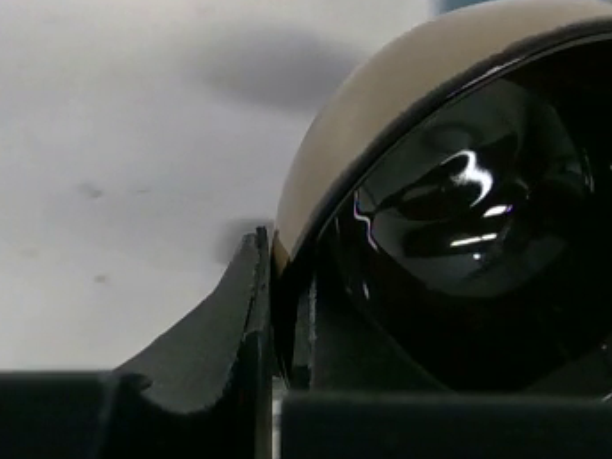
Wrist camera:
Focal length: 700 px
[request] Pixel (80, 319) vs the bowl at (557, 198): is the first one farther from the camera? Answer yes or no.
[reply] Yes.
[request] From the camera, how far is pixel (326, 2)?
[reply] 29.0 centimeters.
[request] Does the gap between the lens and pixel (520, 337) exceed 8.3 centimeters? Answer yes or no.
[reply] Yes.
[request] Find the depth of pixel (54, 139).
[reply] 26.0 centimeters.
